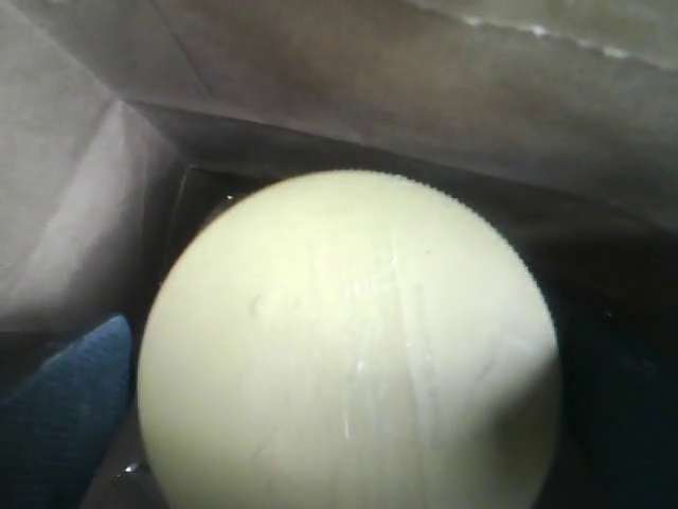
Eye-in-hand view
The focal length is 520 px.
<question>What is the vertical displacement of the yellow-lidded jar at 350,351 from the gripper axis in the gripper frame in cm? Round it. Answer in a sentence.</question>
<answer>The gripper-frame vertical offset from the gripper line to the yellow-lidded jar at 350,351 comes out to 4 cm up.</answer>
